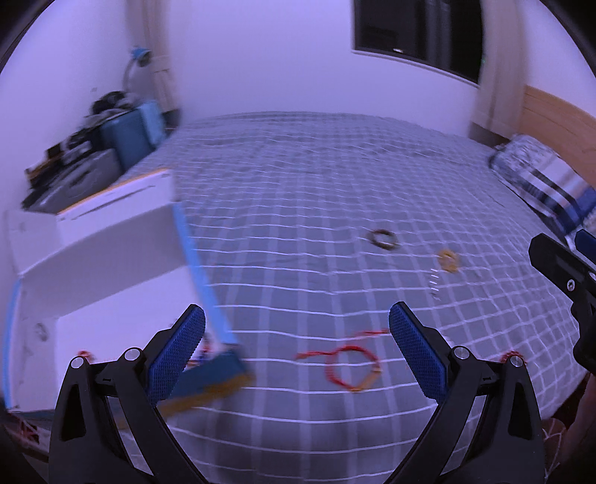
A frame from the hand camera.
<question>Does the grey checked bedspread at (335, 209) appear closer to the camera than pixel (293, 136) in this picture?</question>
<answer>yes</answer>
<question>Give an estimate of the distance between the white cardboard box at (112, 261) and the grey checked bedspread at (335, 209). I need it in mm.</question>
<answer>442</answer>
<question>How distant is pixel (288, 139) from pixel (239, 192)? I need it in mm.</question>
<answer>446</answer>
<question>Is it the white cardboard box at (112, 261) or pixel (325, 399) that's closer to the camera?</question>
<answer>pixel (325, 399)</answer>
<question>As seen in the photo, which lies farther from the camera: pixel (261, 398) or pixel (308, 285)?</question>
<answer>pixel (308, 285)</answer>
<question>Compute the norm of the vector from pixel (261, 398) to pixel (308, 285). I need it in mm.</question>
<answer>175</answer>
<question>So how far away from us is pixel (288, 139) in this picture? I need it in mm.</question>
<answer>867</answer>
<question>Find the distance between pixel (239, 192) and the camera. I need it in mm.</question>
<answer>553</answer>
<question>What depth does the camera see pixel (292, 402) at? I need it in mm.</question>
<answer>204</answer>
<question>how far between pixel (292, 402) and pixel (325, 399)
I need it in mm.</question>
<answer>37</answer>
